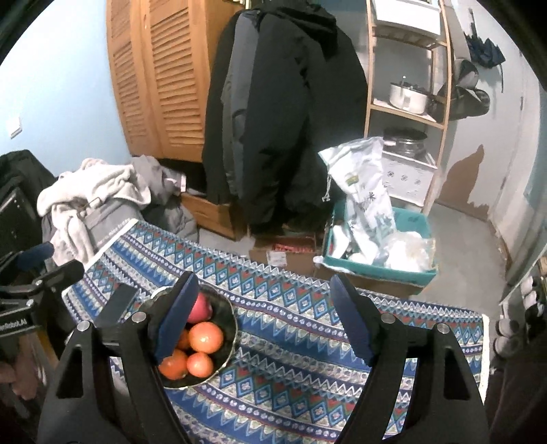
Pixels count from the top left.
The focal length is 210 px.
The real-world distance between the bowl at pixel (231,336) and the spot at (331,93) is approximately 25 in.
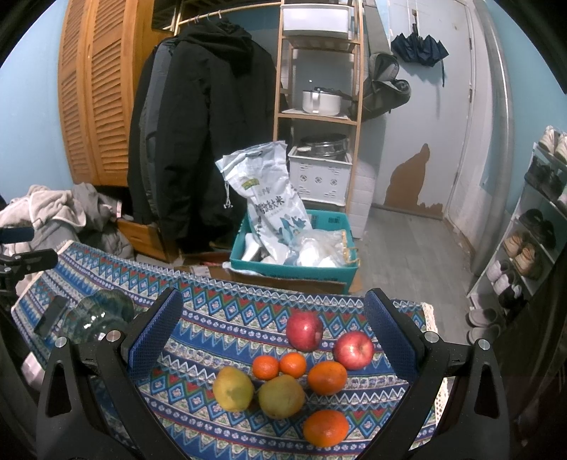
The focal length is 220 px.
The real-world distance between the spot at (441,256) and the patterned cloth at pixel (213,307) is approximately 54 in.
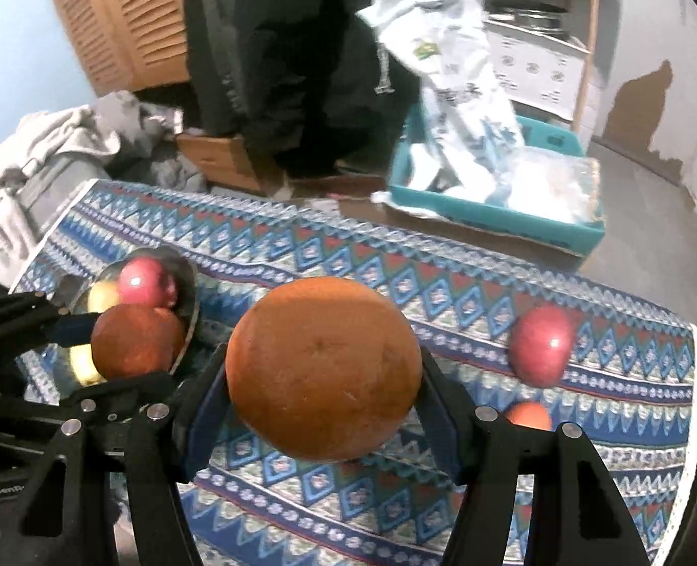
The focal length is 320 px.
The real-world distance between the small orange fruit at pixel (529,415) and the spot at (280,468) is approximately 8 in.
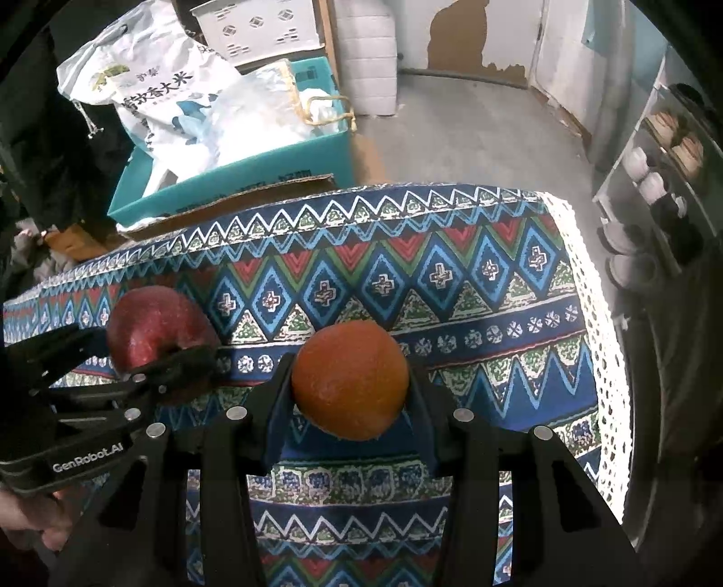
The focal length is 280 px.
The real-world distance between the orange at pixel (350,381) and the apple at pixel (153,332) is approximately 4 in.
